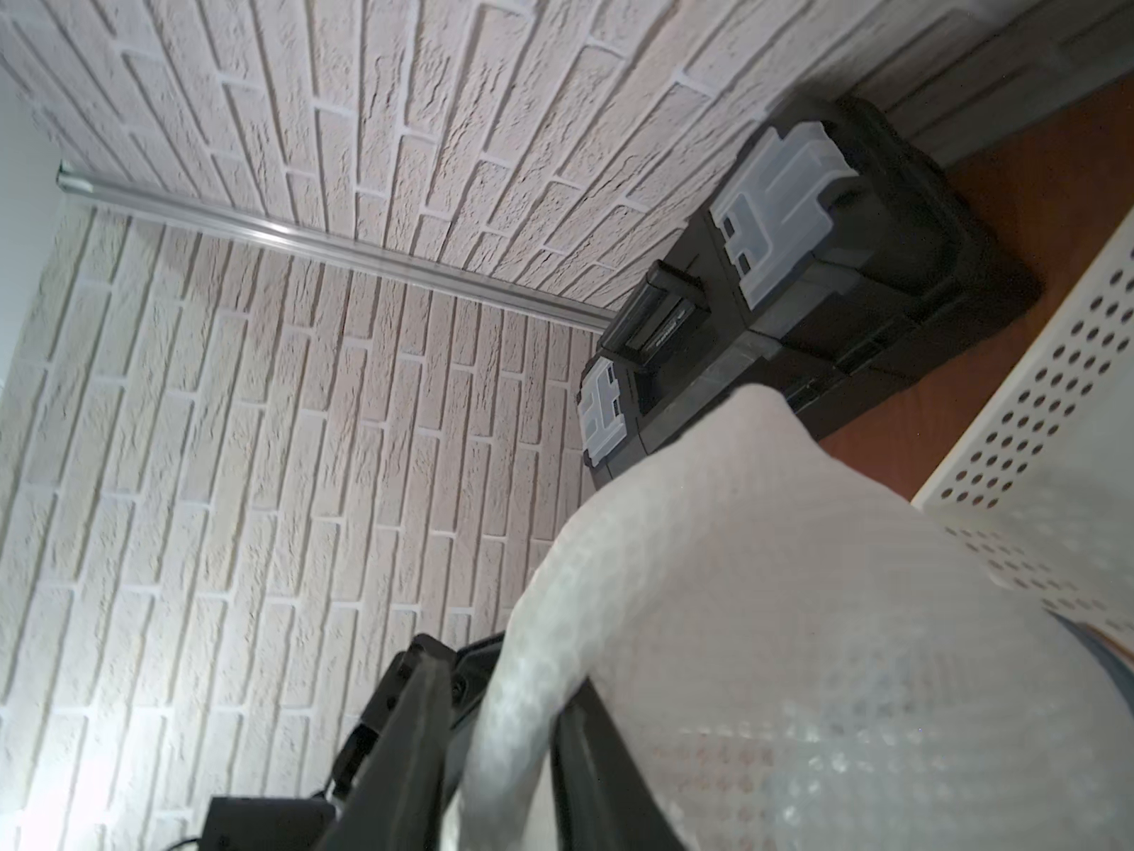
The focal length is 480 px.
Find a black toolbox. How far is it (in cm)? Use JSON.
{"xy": [834, 276], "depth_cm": 34.1}
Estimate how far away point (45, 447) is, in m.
0.676
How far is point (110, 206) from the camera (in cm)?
75.3
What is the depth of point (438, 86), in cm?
49.2
